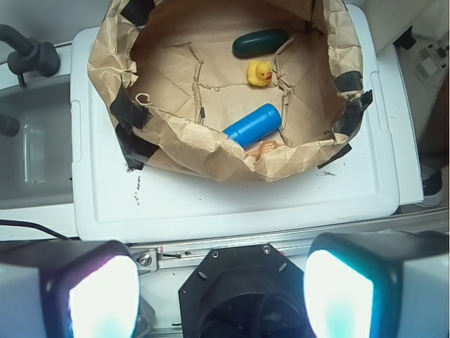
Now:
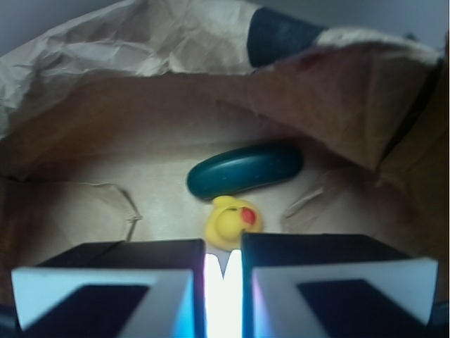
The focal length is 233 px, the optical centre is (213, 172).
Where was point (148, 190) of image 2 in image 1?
[205, 49]
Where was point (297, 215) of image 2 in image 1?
[280, 58]
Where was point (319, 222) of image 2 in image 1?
[290, 60]
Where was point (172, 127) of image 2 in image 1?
[220, 13]
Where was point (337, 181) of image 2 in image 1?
[298, 41]
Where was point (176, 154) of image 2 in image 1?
[220, 30]
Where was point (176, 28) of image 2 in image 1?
out of view
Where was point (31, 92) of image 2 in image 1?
out of view
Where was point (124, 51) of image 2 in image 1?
out of view
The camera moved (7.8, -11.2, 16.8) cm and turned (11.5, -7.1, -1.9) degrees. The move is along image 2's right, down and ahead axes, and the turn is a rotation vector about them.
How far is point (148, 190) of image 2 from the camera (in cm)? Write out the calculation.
In image 1: (205, 49)
Lens distortion: small
Corrected for the turn = (205, 49) rotated by (-11.5, 7.1, 1.9) degrees = (237, 104)
Disparity in x = 237 - 148 = 89 px
Pixels from centre = 237 - 213 = 24 px
Depth = (focal length * move right - pixels from centre * move ahead) / disparity = (233 * 7.8 - 24 * 16.8) / 89 = (1817.4 - 403.2) / 89 = 1414.2 / 89 = 15.9 cm
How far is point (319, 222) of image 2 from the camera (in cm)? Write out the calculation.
In image 1: (290, 60)
Lens distortion: small
Corrected for the turn = (290, 60) rotated by (-11.5, 7.1, 1.9) degrees = (320, 112)
Disparity in y = 112 - 222 = -110 px
Pixels from centre = 112 - 172 = -60 px
Depth = (focal length * move down - pixels from centre * move ahead) / disparity = (233 * (-11.2) - (-60) * 16.8) / (-110) = (-2609.6 - (-1008)) / (-110) = -1601.6 / (-110) = 14.6 cm
